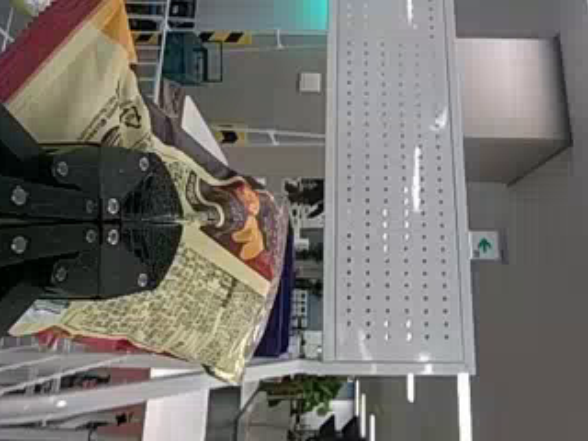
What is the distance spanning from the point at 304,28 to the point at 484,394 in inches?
124.22

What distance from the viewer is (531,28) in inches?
108.29

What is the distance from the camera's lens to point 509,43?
238.7cm

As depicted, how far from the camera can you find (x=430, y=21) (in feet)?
1.884

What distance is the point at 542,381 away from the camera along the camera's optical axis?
2.441 metres

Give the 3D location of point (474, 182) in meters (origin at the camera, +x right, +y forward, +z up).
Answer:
(1.460, 3.129, 0.304)

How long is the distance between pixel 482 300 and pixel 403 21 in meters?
2.991

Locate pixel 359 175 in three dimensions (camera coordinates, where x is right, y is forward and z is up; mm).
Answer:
(87, 527, 60)

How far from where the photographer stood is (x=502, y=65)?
2.357 metres

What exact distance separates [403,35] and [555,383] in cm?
257.3

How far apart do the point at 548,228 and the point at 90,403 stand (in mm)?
2798

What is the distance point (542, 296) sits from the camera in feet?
8.174

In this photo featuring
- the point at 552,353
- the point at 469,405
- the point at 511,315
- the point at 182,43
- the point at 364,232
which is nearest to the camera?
the point at 364,232

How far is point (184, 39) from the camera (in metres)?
1.945

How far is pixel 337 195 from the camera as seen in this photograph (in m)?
0.522

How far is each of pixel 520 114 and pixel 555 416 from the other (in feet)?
5.973

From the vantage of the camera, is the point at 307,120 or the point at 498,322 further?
the point at 498,322

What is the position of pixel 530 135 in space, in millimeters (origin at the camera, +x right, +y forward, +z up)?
(1383, 2246, 501)

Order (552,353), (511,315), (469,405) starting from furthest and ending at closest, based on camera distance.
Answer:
1. (469,405)
2. (511,315)
3. (552,353)

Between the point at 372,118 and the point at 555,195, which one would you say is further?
the point at 555,195

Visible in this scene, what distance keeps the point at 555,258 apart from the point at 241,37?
2.412 m

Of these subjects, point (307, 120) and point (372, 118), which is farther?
point (307, 120)

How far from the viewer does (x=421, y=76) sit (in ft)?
1.824
